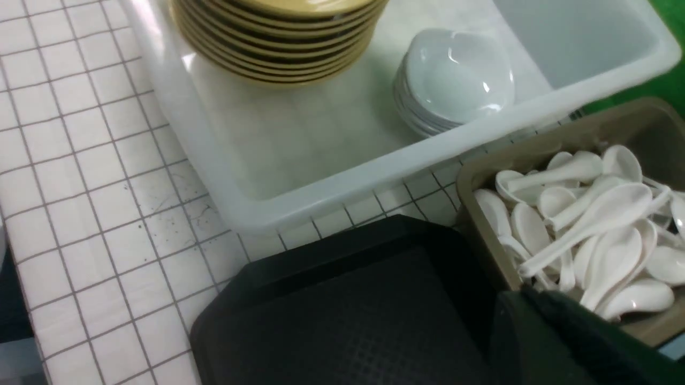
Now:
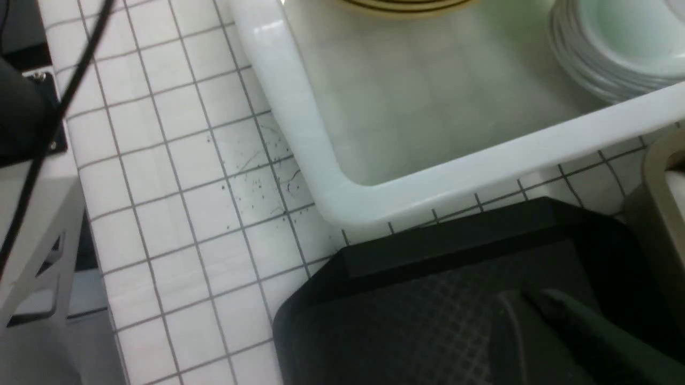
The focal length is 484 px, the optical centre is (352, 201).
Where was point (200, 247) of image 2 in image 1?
[121, 279]
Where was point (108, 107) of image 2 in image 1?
[34, 164]
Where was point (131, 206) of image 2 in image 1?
[57, 248]
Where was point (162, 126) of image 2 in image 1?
[84, 179]
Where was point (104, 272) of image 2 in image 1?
[31, 308]
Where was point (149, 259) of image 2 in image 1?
[74, 292]
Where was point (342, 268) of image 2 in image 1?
[247, 281]
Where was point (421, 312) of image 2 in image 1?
[315, 313]
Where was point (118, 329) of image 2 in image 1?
[45, 357]
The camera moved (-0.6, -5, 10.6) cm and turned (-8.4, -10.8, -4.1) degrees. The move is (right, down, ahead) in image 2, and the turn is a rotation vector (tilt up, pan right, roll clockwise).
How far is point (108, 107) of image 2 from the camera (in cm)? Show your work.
Same point in image 1: (34, 164)
Lens distortion: small
Corrected for the turn = (34, 164) rotated by (8.4, 10.8, 4.1) degrees = (151, 80)
Disparity in x = 151 - 108 = 43 px
Pixels from centre = 151 - 352 = -201 px
Depth = (focal length * move right - pixels from centre * move ahead) / disparity = (484 * (-0.6) - (-201) * 10.6) / 43 = (-290.4 - (-2130.6)) / 43 = 1840.2 / 43 = 42.8 cm
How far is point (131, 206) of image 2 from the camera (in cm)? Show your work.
Same point in image 1: (57, 248)
Lens distortion: small
Corrected for the turn = (57, 248) rotated by (8.4, 10.8, 4.1) degrees = (171, 159)
Disparity in y = 159 - 206 = -47 px
Pixels from centre = 159 - 201 = -42 px
Depth = (focal length * move down - pixels from centre * move ahead) / disparity = (484 * (-5) - (-42) * 10.6) / (-47) = (-2420 - (-445.2)) / (-47) = -1974.8 / (-47) = 42.0 cm
